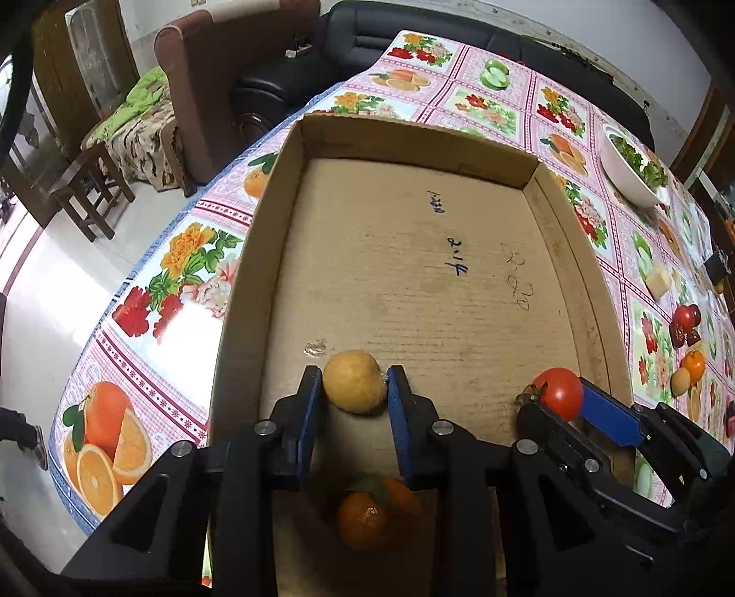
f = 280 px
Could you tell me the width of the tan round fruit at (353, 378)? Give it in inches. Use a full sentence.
The tan round fruit at (353, 378) measures 0.9 inches across.
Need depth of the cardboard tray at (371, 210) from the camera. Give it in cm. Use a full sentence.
The cardboard tray at (371, 210) appears at a camera distance of 17.9 centimeters.
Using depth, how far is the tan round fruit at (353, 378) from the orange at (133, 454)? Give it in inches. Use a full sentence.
The real-world distance between the tan round fruit at (353, 378) and the orange at (133, 454) is approximately 5.2 inches.
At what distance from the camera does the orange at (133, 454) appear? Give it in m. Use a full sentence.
The orange at (133, 454) sits 0.103 meters from the camera.
